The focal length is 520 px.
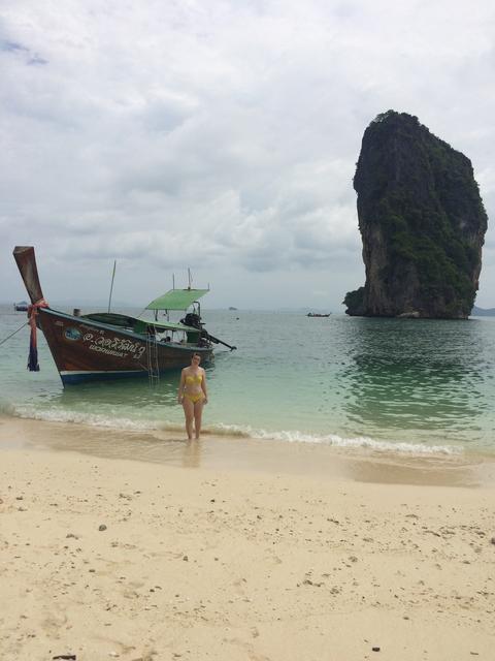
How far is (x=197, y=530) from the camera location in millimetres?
4719

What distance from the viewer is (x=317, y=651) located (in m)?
3.03

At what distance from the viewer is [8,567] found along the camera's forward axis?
3.78 meters

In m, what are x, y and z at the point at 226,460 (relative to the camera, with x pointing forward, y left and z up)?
(8.01, 0.33, -2.00)

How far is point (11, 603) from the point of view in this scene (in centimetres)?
331

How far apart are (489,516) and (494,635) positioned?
243 cm

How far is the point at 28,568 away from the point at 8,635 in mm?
830

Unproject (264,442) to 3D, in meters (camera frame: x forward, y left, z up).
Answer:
(9.43, -0.31, -2.04)

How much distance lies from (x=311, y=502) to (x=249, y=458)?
8.58 feet

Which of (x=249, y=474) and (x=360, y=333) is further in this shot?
(x=360, y=333)

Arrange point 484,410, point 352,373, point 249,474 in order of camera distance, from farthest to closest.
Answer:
point 352,373, point 484,410, point 249,474

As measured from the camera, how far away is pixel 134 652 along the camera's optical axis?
291 cm

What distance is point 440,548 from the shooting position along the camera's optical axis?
4523 millimetres

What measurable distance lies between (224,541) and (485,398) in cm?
1293

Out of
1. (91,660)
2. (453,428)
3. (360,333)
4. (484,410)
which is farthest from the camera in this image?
(360,333)

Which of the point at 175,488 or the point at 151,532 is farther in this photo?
the point at 175,488

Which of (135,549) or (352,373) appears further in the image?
(352,373)

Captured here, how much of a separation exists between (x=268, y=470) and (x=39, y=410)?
22.6 ft

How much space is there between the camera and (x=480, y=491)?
655 centimetres

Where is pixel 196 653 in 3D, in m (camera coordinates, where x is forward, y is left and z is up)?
(2.94, 0.29, -1.83)

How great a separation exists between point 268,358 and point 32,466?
821 inches

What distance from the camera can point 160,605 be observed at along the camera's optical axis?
3.39m

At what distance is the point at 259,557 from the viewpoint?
4195 mm
